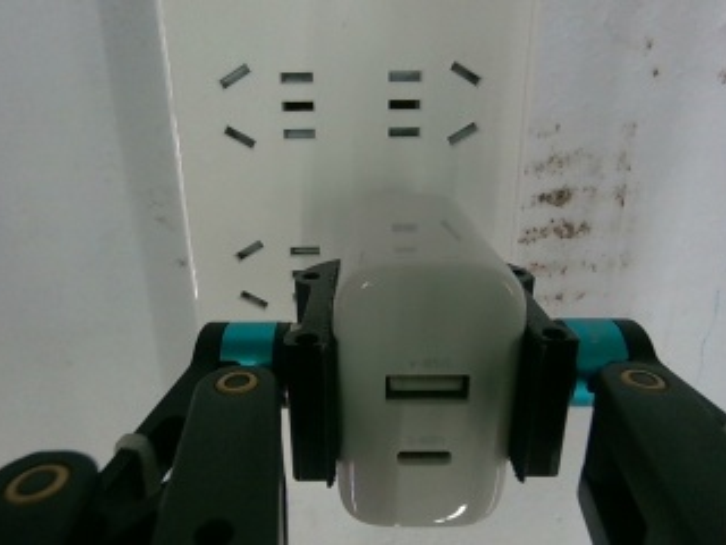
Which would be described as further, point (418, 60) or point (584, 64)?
point (584, 64)

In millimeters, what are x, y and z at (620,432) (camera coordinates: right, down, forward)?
(33, 21, 64)

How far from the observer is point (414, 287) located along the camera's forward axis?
0.076 metres

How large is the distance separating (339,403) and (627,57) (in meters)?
0.131

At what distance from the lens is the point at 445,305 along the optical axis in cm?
7.7

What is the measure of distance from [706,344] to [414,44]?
0.149 meters

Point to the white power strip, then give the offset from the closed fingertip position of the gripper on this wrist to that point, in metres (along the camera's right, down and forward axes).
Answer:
[350,146], offset (-0.011, -0.037, 0.007)

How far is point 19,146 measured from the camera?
0.143m

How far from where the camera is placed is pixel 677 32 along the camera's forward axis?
0.464 feet

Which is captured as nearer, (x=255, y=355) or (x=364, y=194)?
(x=255, y=355)

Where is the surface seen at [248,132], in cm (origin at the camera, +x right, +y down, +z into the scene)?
(-2.7, -3.3, 11.8)

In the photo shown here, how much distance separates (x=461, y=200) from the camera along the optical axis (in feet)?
0.412

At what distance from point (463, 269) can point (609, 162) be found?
104 mm

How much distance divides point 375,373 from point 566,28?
11.8 cm

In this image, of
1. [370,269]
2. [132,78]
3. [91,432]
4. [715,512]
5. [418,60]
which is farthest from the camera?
[91,432]

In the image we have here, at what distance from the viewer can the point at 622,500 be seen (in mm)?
67

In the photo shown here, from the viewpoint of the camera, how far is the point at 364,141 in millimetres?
120

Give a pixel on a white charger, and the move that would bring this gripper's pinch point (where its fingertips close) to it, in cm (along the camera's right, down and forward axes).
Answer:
[420, 384], offset (0.2, 1.2, -3.0)

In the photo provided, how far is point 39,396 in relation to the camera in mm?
170
